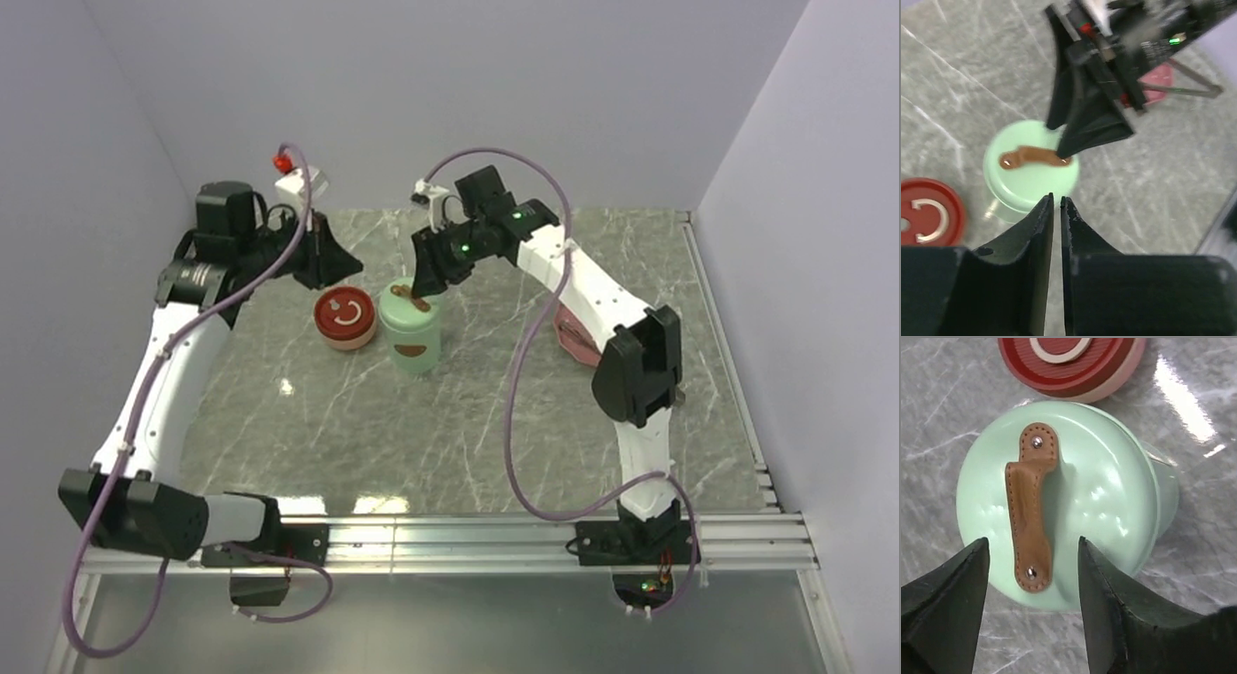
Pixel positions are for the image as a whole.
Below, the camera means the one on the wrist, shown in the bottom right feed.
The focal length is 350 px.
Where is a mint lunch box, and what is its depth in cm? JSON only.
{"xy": [1108, 497], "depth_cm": 15.7}
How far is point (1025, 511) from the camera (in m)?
0.16
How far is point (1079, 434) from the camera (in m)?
0.16
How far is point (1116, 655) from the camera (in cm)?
6.9
